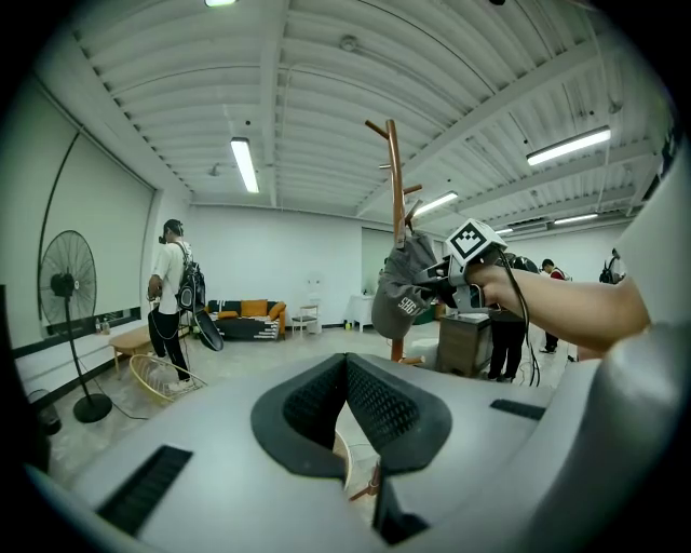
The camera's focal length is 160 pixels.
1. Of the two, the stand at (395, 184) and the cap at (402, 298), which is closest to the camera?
cap
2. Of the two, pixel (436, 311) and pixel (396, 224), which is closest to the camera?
pixel (396, 224)
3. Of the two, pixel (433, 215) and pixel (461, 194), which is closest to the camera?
pixel (461, 194)
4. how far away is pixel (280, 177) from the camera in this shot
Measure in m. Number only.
2.79
